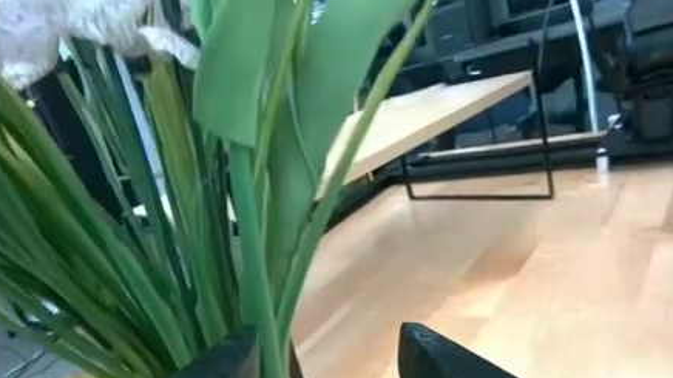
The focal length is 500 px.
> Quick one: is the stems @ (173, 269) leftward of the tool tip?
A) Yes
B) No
A) Yes
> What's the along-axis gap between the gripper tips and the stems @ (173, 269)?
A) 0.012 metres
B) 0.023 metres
B) 0.023 metres
